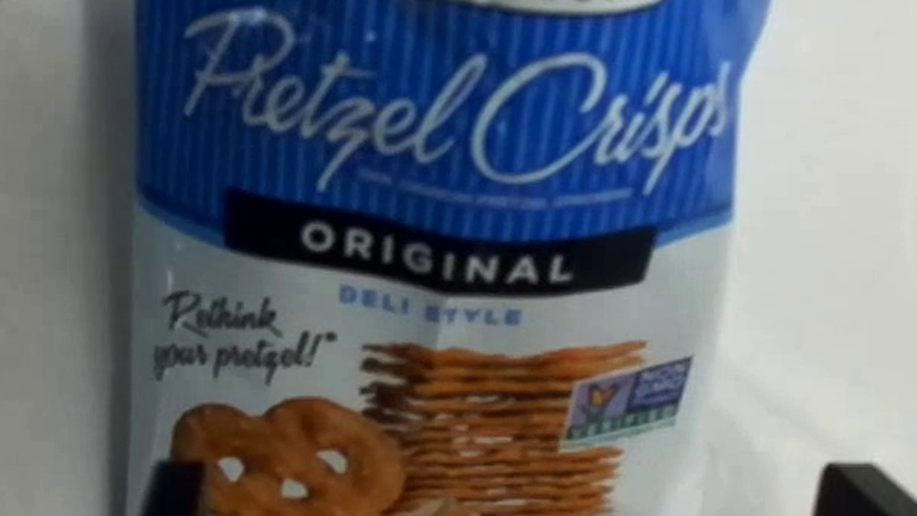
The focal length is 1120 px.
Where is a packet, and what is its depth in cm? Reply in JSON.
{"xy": [452, 8], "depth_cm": 14.7}
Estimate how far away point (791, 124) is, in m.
0.226
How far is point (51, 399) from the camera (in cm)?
22.9
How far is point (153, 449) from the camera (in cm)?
20.0
